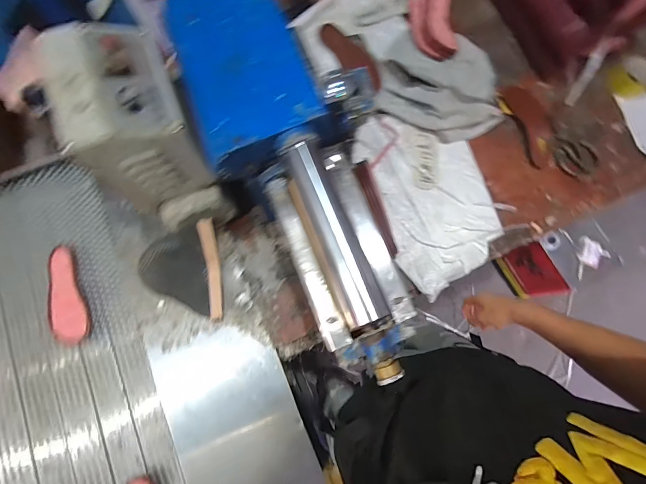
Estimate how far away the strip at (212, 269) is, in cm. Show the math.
Edges: (204, 218), (219, 320)
True size ≈ 21.8 cm
Size in pixels = √((219 − 204)² + (320 − 218)²) = 103 px
Focal length ≈ 340 px
Depth = focal length × true size / size in pixels = 340 × 21.8 / 103 = 72.0 cm
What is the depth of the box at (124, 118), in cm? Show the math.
Edges: (69, 22), (155, 212)
True size ≈ 32.9 cm
Size in pixels = √((155 − 69)² + (212 − 22)²) = 209 px
Depth = focal length × true size / size in pixels = 340 × 32.9 / 209 = 53.5 cm
